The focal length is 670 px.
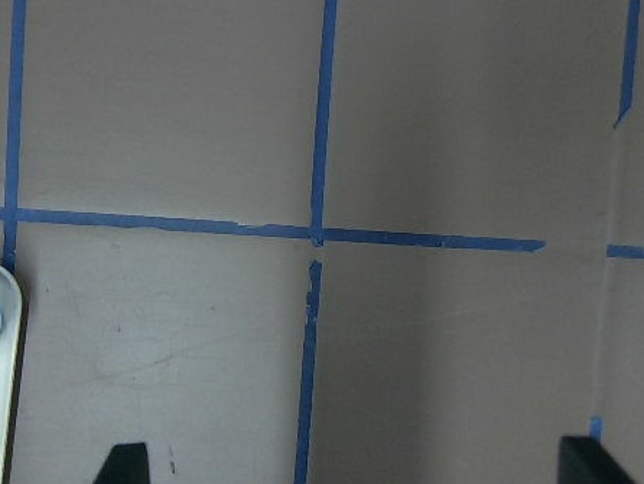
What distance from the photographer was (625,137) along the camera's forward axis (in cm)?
54.7

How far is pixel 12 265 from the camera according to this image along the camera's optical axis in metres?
0.515

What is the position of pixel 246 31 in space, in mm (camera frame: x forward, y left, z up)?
(514, 59, 165)

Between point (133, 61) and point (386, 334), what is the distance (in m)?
0.294

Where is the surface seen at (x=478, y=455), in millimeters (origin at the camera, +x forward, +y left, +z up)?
(561, -128, -175)

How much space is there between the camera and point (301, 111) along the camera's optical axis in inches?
20.59

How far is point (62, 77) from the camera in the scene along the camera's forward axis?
1.658 feet

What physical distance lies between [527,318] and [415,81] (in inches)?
8.38

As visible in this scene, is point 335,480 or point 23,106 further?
point 335,480

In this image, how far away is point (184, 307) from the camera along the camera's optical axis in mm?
529

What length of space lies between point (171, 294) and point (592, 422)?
36.2 cm

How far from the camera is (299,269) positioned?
0.534 m

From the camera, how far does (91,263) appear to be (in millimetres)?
520

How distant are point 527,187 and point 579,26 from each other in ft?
0.443

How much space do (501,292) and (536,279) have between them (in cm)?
3.0

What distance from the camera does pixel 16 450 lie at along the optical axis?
0.528 meters

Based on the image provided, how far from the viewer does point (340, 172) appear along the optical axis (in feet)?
1.738

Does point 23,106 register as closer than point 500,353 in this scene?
Yes

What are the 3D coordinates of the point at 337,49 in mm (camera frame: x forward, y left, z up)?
(521, -12, 152)

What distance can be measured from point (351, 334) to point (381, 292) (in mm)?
42
